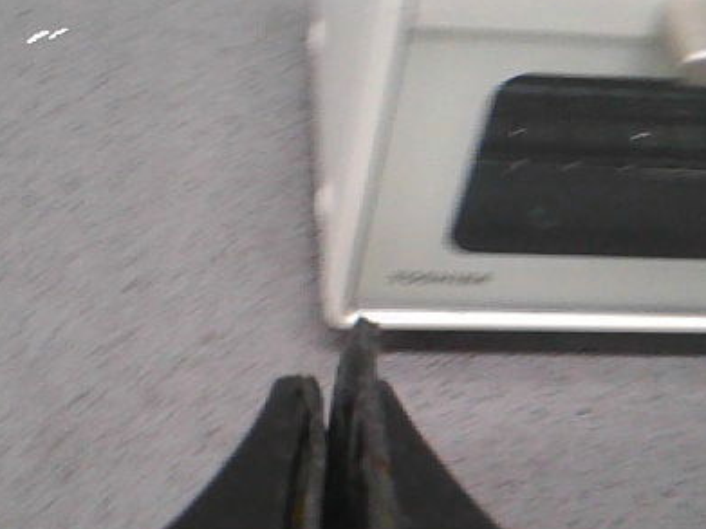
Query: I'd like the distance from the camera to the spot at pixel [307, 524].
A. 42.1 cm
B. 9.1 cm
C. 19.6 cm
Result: B
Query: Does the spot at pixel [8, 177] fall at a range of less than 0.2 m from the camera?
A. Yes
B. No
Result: B
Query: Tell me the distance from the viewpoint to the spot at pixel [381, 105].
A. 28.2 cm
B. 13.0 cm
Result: A
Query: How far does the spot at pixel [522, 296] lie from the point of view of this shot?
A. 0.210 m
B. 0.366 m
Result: B
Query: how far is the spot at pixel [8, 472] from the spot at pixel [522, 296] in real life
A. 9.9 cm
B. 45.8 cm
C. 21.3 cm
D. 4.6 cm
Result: C
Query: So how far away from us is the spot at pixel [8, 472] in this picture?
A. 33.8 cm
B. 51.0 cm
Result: A
